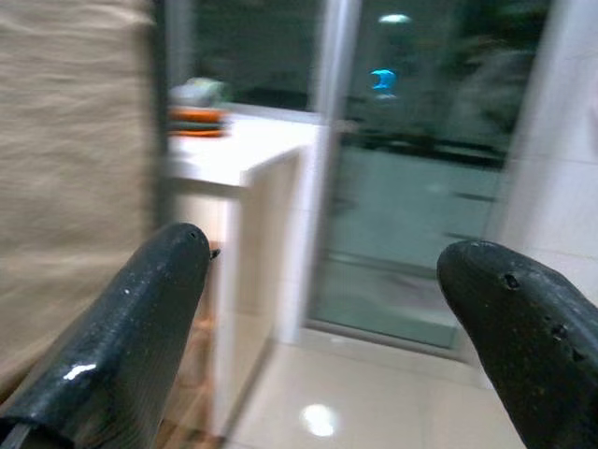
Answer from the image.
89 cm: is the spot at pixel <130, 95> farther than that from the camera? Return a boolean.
False
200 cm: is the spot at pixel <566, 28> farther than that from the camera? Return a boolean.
False
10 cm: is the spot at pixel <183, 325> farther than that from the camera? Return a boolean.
False
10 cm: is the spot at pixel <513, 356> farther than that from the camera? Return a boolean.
False
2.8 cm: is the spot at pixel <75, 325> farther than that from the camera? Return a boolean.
True
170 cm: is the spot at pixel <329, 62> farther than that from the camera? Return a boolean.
False
